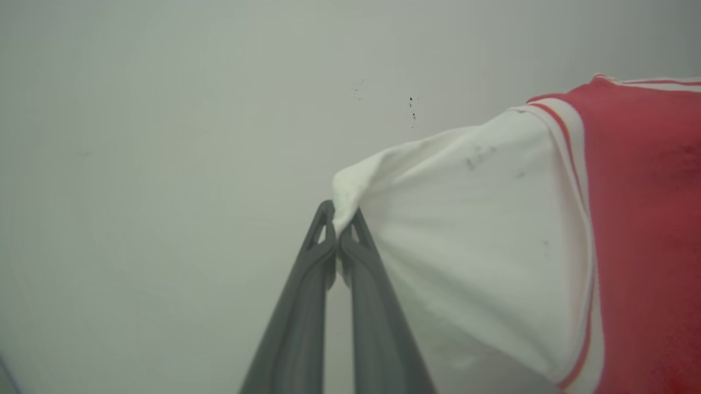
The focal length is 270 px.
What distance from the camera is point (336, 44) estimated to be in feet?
1.584

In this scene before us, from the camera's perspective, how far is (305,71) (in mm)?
475
